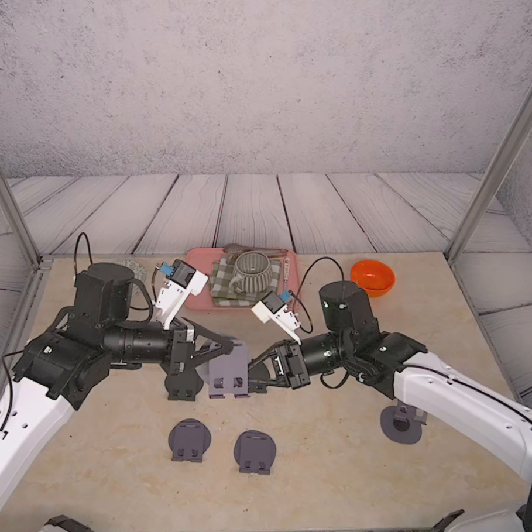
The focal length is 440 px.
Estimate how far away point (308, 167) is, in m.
1.07
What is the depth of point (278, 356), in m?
0.66
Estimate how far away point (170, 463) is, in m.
0.86
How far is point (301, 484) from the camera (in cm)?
84.2
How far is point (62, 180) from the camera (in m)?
1.09
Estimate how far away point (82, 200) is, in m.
1.13
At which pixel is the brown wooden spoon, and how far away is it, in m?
(234, 248), 1.240 m
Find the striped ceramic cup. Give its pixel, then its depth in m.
(253, 277), 1.081 m
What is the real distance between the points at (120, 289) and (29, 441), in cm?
18.7
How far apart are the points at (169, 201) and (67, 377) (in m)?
0.75
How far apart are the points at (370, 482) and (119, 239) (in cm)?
85.5
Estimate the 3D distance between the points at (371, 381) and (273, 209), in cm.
65.8
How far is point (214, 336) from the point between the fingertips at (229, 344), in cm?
3.2
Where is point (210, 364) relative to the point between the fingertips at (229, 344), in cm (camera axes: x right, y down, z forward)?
-2.7, 2.8, -0.4
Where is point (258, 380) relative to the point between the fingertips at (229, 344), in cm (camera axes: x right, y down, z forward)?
4.6, 6.2, 4.8
